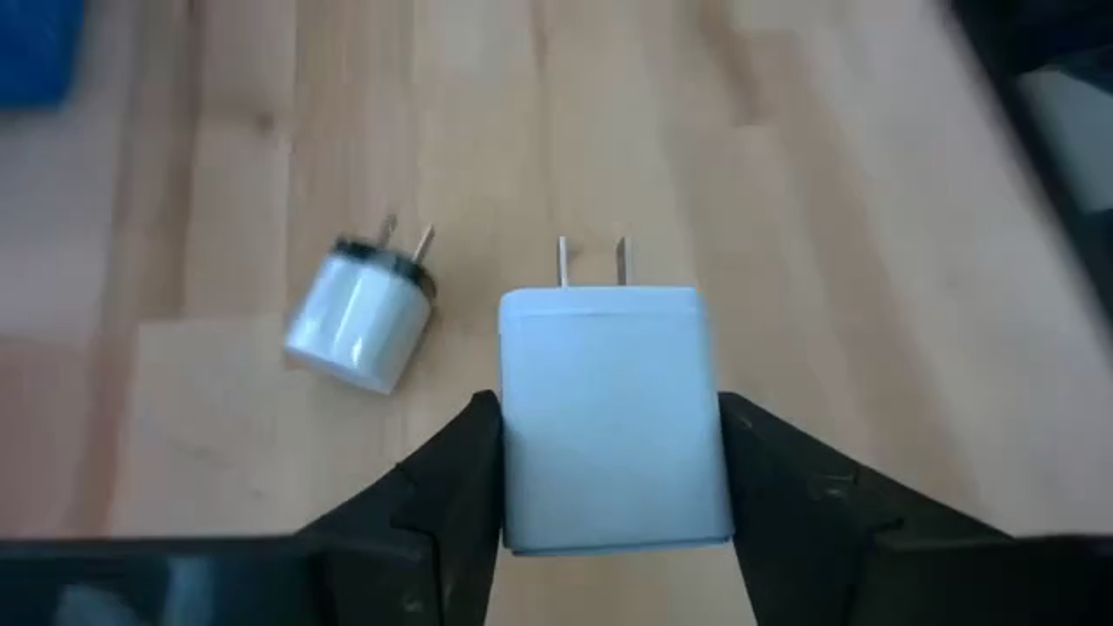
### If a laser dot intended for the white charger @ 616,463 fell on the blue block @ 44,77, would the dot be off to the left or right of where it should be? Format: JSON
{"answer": "left"}

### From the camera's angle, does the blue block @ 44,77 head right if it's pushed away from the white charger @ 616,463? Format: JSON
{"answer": "no"}

